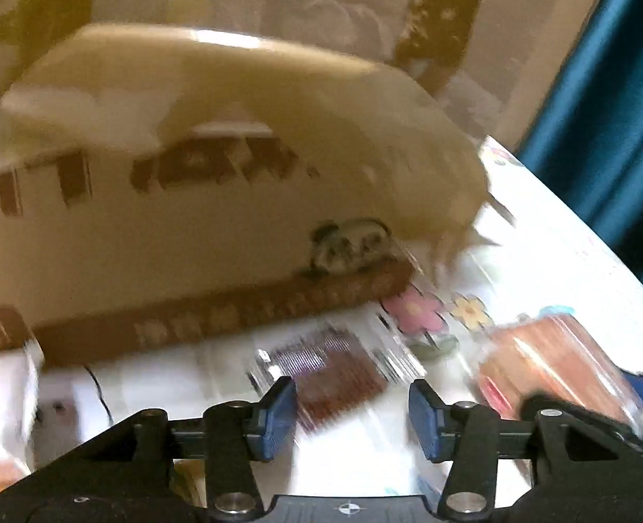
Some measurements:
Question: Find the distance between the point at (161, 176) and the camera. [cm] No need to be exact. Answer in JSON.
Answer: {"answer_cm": 9}

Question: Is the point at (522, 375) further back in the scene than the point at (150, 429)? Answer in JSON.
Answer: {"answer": true}

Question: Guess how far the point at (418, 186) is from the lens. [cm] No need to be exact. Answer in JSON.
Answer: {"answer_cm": 14}

